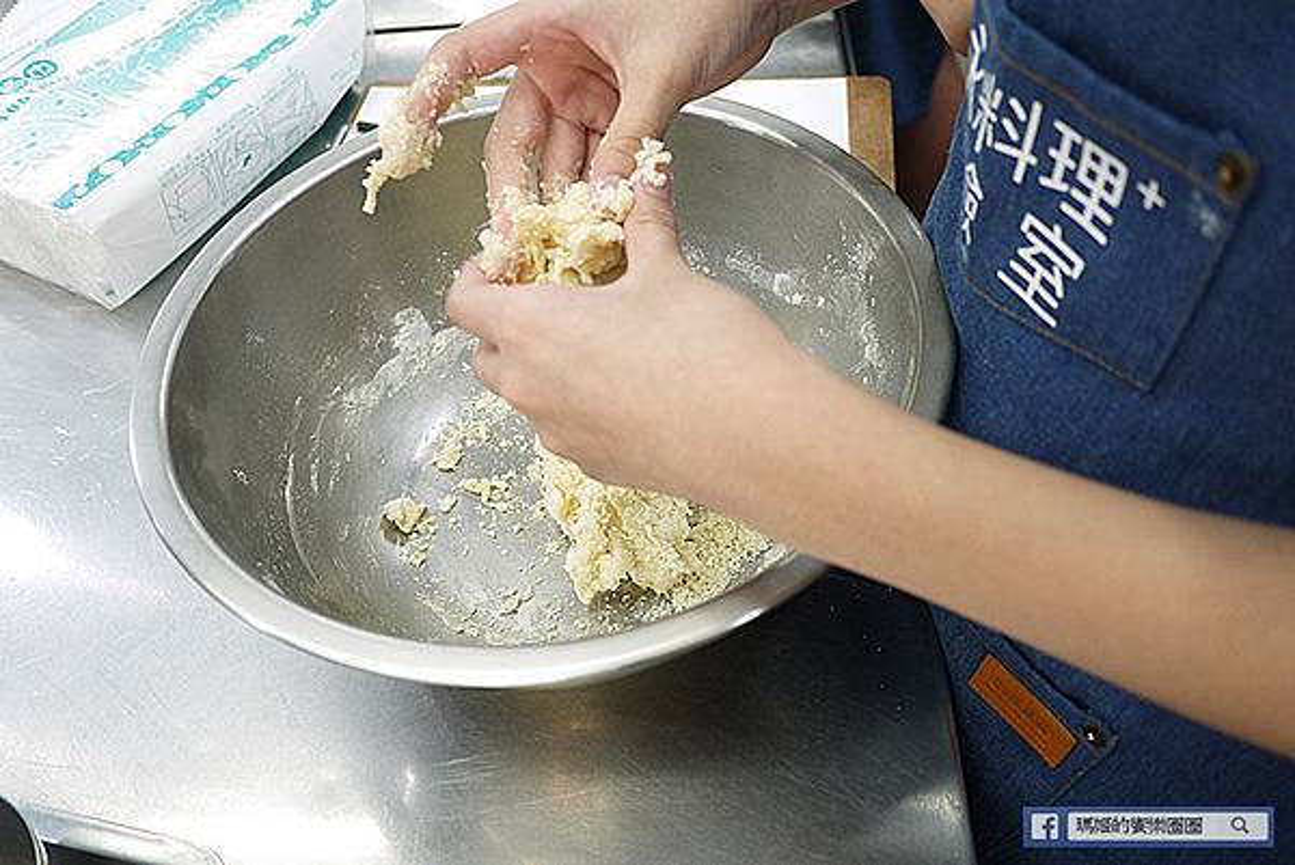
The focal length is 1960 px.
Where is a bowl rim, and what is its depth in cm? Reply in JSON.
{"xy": [454, 654], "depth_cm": 74.2}
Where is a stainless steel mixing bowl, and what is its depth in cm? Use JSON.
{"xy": [385, 378], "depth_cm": 97.5}
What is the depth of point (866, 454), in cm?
68.1
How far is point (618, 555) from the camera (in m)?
0.860
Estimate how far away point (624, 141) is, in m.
0.816
